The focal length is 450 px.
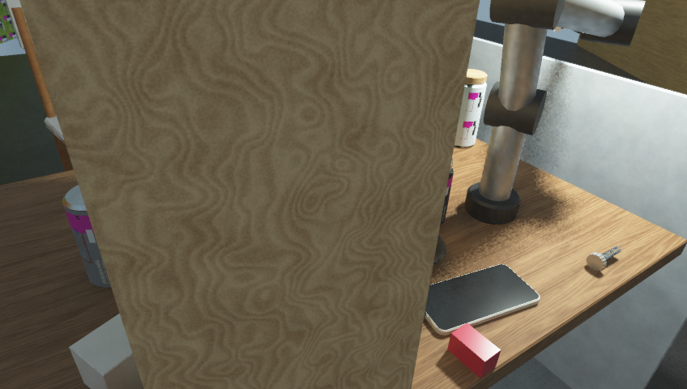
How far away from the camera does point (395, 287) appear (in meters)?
0.324

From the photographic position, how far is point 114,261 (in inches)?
8.92

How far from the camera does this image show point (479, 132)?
1.280 metres

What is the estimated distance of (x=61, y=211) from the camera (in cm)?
69.6

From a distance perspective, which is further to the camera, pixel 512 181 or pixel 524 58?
pixel 512 181

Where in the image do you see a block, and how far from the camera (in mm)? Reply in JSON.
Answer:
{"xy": [473, 350], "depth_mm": 463}

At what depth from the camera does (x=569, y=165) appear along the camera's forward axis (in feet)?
3.519

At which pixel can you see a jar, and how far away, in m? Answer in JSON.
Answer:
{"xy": [471, 108], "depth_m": 0.889}

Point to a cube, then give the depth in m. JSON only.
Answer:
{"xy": [107, 358], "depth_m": 0.407}

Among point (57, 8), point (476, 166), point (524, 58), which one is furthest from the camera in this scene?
point (476, 166)

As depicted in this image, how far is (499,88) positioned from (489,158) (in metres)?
0.111

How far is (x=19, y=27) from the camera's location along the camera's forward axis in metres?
1.420

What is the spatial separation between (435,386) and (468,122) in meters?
0.585

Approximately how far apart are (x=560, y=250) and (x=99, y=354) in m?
0.594

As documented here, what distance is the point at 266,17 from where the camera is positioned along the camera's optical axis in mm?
197

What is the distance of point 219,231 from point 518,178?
0.711m

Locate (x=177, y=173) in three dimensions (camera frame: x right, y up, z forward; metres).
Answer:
(-0.080, 0.010, 0.217)

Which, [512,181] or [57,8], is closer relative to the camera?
[57,8]

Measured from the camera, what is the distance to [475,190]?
724 mm

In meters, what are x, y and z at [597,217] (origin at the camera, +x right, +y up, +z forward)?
(0.412, -0.038, 0.730)

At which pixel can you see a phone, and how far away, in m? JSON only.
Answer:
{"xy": [477, 298], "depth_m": 0.552}
